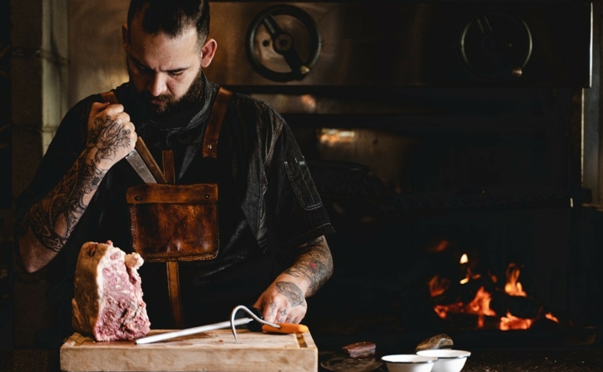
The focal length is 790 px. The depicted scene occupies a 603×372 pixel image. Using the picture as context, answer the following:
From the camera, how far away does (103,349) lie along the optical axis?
176cm

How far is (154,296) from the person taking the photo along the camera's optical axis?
2.26m

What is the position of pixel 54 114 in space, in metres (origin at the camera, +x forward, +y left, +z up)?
(3.64, 1.14, 0.33)

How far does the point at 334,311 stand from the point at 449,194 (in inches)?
29.0

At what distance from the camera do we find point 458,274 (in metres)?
3.57

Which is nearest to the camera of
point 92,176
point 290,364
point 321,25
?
point 290,364

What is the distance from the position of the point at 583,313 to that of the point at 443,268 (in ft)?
2.32

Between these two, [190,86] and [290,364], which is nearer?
[290,364]

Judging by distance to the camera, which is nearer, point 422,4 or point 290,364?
point 290,364

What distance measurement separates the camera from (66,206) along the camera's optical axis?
215 centimetres

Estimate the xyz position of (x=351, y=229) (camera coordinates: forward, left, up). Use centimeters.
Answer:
(352, -22, -19)

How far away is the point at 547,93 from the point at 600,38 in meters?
0.47

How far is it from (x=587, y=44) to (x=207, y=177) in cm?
194

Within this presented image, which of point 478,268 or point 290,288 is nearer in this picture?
point 290,288

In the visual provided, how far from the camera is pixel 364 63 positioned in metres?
3.40

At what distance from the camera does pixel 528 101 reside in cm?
361

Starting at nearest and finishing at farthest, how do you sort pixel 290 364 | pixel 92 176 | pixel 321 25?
pixel 290 364
pixel 92 176
pixel 321 25

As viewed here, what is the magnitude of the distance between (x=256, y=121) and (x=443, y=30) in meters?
1.32

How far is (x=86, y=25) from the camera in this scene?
369cm

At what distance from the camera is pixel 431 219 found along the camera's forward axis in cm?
357

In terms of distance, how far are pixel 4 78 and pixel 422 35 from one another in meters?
2.06

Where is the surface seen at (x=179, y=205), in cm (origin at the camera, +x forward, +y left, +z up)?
(229, 35, -6)

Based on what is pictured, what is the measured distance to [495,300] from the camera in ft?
11.6
